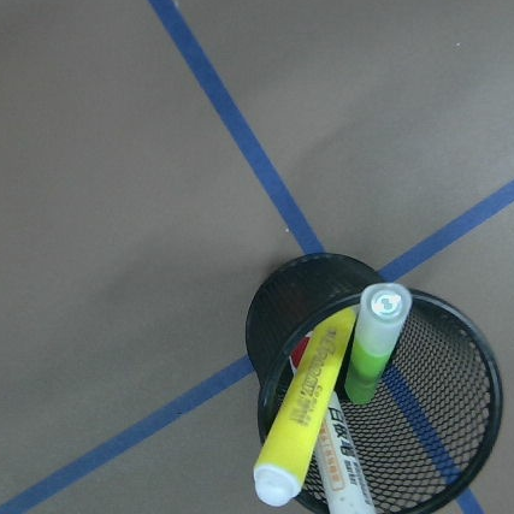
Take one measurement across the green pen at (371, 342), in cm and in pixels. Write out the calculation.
True size ≈ 1.4 cm
Edge pixels: (353, 339), (394, 347)
Size in the image = √((394 − 353)² + (347 − 339)²) = 42 px
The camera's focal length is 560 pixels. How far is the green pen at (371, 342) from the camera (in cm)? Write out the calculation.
Depth = focal length × true size / size in the image = 560 × 1.4 / 42 = 18.7 cm
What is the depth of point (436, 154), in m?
0.29
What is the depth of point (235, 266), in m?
0.28
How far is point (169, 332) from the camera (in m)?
0.28
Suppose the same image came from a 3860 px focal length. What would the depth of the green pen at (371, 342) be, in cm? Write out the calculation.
Depth = focal length × true size / size in the image = 3860 × 1.4 / 42 = 128.7 cm
